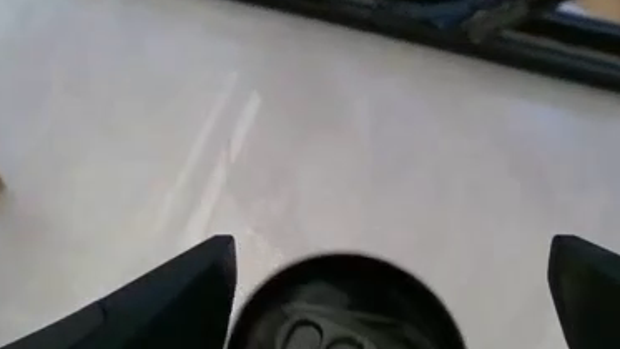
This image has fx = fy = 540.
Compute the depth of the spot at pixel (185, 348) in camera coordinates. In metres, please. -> 0.083 metres
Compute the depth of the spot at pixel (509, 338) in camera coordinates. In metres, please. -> 0.288 metres
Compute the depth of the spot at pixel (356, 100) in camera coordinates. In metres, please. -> 0.390 metres
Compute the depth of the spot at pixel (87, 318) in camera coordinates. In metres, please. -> 0.072 metres
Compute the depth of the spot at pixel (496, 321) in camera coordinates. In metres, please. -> 0.294 metres
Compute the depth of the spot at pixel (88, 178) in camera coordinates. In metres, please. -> 0.336 metres
